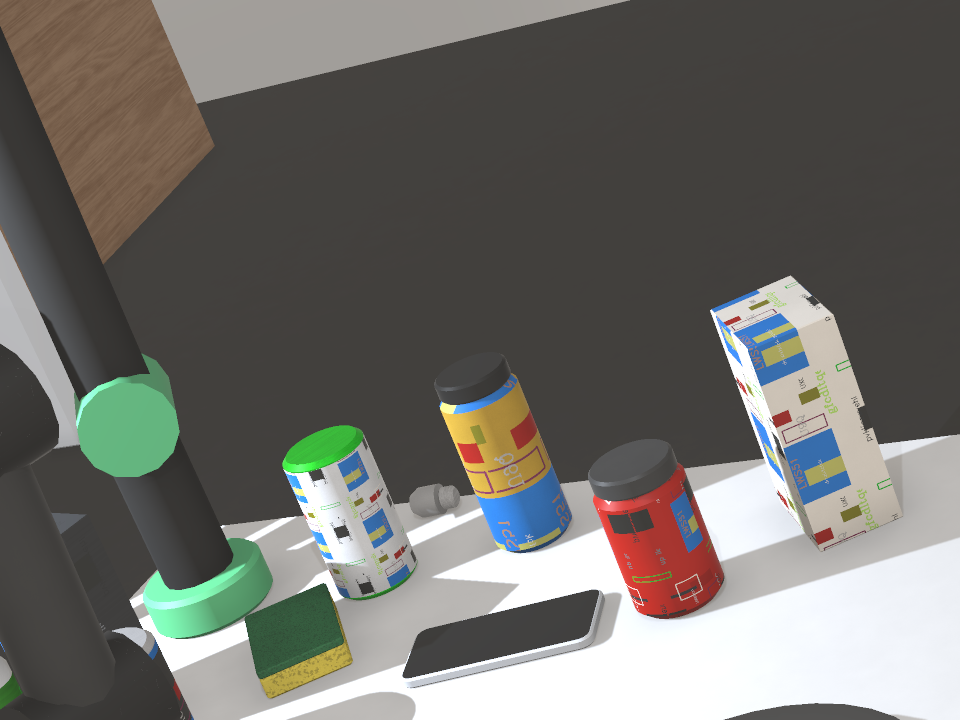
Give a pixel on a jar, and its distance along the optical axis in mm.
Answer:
(655, 529), 1653 mm

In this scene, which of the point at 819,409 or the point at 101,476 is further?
the point at 101,476

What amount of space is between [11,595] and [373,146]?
478.1 centimetres

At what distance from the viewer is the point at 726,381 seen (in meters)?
4.10

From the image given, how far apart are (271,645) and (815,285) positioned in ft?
8.66

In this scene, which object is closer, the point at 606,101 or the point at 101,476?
the point at 101,476

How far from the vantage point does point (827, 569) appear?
1.67 metres

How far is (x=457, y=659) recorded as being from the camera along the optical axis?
68.06 inches

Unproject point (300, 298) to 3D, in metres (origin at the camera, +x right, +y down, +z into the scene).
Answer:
(-0.387, -0.133, 5.323)

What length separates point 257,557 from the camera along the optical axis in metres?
1.96

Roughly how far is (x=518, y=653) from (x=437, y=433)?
2653 millimetres

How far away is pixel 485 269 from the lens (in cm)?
505.1

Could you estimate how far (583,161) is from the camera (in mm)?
5464

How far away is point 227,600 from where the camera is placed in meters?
1.93

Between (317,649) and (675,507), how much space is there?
30.4 cm

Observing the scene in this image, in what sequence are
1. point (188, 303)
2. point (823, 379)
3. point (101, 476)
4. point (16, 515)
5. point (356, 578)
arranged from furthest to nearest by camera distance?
point (188, 303), point (101, 476), point (356, 578), point (823, 379), point (16, 515)

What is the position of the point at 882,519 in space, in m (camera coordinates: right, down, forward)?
(0.276, 0.110, 1.693)

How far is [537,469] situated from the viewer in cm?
183.8
